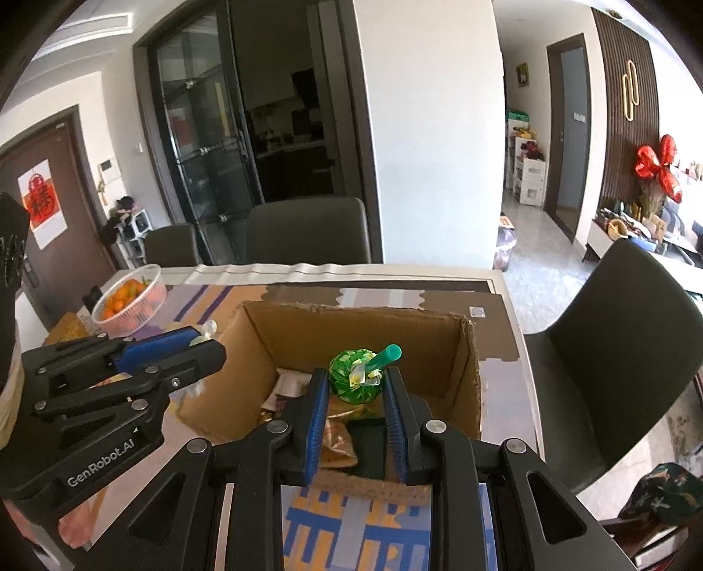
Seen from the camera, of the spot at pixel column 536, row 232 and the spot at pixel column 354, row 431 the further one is the spot at pixel column 536, row 232.
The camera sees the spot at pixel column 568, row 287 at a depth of 1.53 m.
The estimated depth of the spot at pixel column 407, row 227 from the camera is 1.31 m.
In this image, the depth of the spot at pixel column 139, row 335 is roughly 0.50 m.
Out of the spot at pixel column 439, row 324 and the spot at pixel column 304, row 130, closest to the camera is the spot at pixel column 439, row 324.
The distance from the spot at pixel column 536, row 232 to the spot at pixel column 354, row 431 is 2.74 m.
